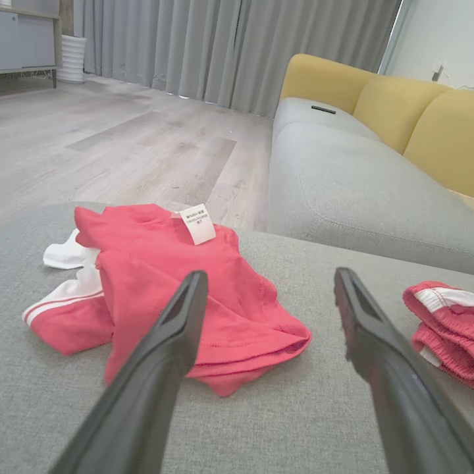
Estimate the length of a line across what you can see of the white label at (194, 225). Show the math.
Physical size ≈ 3.5 cm
Edge pixels: (187, 208), (202, 242)
Size in the image = √((202 - 187)² + (242 - 208)²) = 37 px
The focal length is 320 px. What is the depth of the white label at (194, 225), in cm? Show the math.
Depth = focal length × physical size / size in the image = 320 × 3.5 / 37 = 30.3 cm
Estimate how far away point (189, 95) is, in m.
3.472
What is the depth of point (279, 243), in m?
0.436
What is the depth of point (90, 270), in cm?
29.3
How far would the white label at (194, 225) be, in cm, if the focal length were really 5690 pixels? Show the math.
Depth = focal length × physical size / size in the image = 5690 × 3.5 / 37 = 538.2 cm
